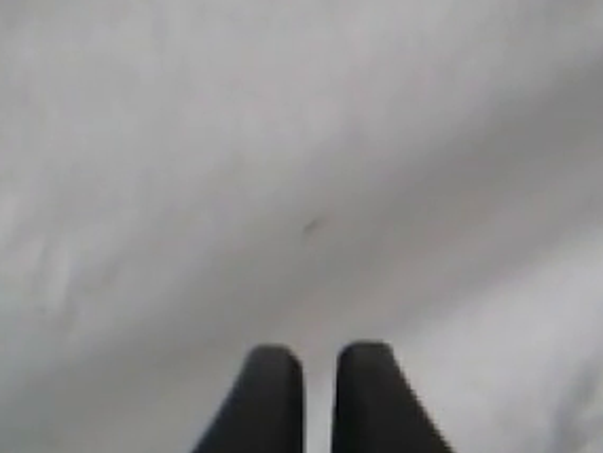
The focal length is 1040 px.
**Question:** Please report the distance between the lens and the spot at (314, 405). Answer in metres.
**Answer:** Maybe 0.104 metres.

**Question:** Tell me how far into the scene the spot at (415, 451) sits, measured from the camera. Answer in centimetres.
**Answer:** Close to 9.3 centimetres.

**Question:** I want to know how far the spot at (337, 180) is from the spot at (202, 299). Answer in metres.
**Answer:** Approximately 0.035 metres.

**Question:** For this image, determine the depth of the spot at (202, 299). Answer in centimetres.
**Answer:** That's 19.4 centimetres.

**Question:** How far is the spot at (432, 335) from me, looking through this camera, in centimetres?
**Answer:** The spot at (432, 335) sits about 17.4 centimetres away.

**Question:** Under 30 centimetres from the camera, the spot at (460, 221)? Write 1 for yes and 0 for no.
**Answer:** 1

